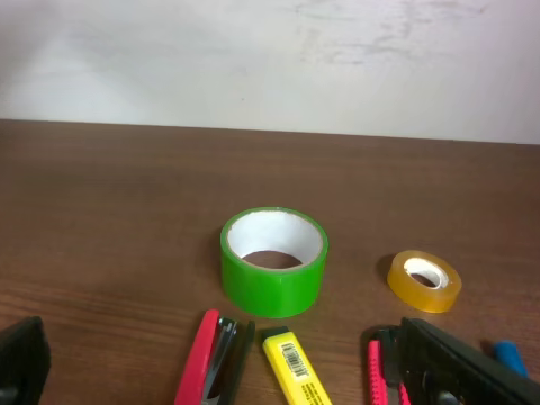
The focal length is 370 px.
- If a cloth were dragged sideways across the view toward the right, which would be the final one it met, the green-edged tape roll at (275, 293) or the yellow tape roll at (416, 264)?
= the yellow tape roll
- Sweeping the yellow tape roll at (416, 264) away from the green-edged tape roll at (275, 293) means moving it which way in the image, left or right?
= right
